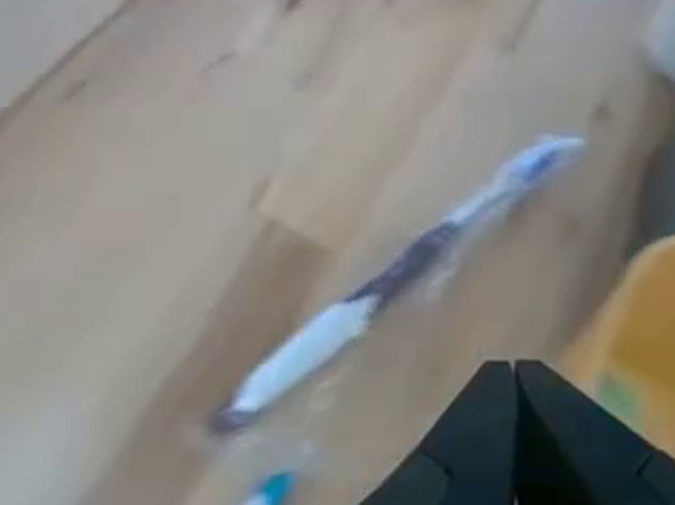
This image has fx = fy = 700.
The camera sees the spot at (x=448, y=379) at a depth of 10.1 inches.
In this image, the depth of the spot at (x=215, y=422) is roughly 9.3 inches.
The vector from the spot at (x=163, y=41) to the spot at (x=335, y=390) has a length of 6.4 inches.
The Euclidean distance from the spot at (x=215, y=422) to the spot at (x=478, y=41) measures 8.8 inches.
In camera coordinates, the spot at (x=335, y=390) has a depth of 9.8 inches.
The estimated distance from the spot at (x=448, y=379) to the spot at (x=309, y=58) is 6.1 inches.
The spot at (x=478, y=41) sits 13.5 inches from the camera.
